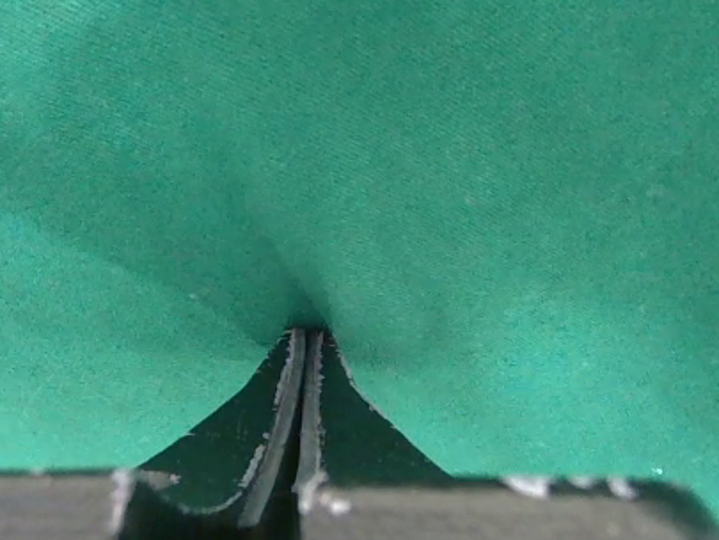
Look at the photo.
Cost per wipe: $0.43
### Depth estimate for the spot at x=457, y=116, please. Use cm.
10.7

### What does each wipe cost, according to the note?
Each wipe costs $0.43.

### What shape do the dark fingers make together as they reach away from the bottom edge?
Together they taper to a narrow tip, roughly like a triangle with curved sides.

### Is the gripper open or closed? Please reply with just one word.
Closed

### Which would the camera see as farther away: the spot at x=641, y=341 or the spot at x=196, y=489?
spot at x=641, y=341

### What's the range from the camera to the cloth located at x=483, y=95 (cm)?
10.5

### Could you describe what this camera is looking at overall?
A green, finely textured surface that looks like fabric fills most of the view, with soft shadows across it. At the bottom edge are the dark, worn parts of a gripper, with its fingers reaching toward the surface.

### Is the gap between the camera and the spot at x=405, y=299 smaller than 20 centimeters?
Yes

